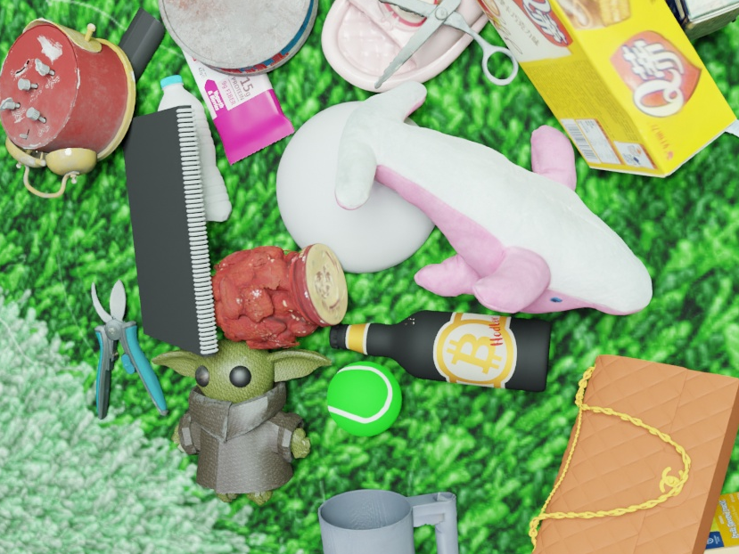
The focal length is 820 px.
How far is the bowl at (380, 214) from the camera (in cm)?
69.7
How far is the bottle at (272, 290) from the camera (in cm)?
70.9
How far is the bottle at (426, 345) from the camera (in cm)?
68.8
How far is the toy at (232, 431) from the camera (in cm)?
75.4
